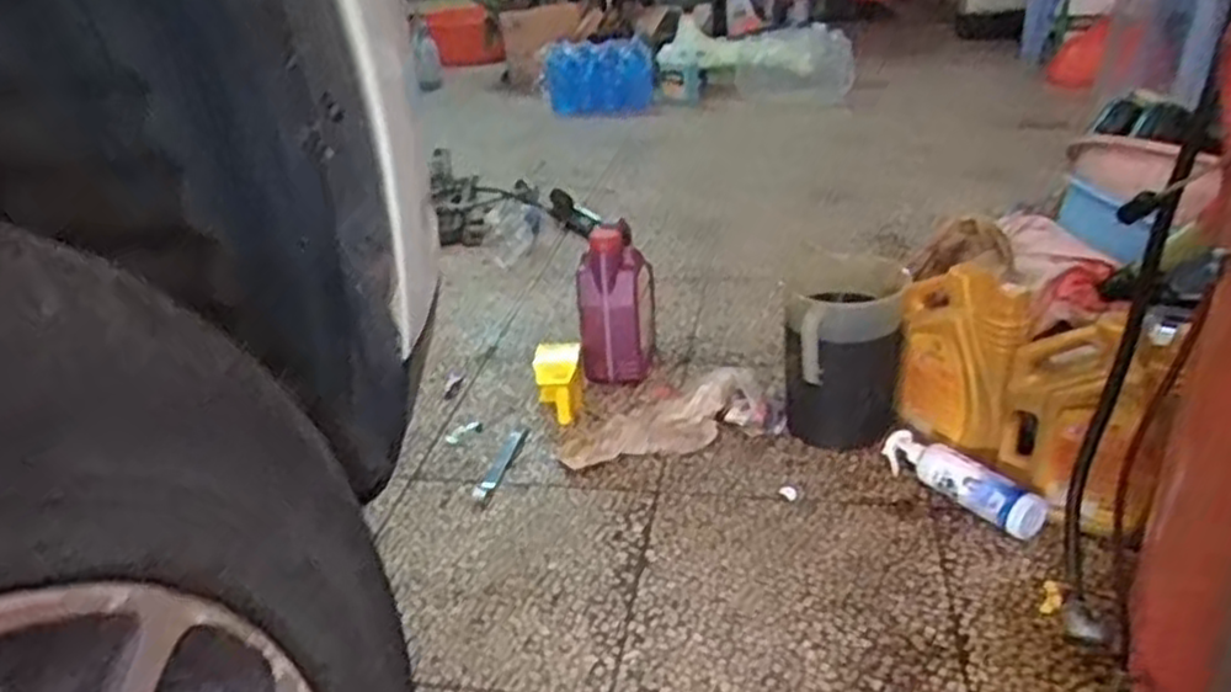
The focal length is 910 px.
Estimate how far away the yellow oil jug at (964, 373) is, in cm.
136.1
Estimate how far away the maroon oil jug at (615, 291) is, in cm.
162.1
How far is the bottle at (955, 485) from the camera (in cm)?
128.3
